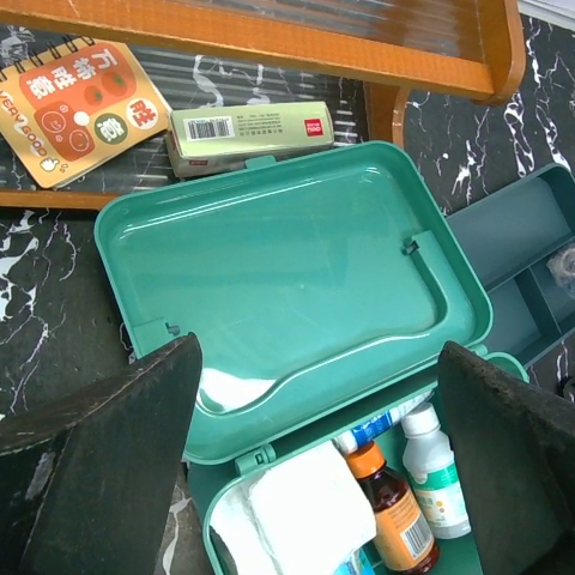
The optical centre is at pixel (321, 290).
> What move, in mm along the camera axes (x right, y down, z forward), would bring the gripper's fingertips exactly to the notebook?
(-172, -146, 173)
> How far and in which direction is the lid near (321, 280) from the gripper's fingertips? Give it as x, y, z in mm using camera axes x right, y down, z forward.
(2, -25, 155)
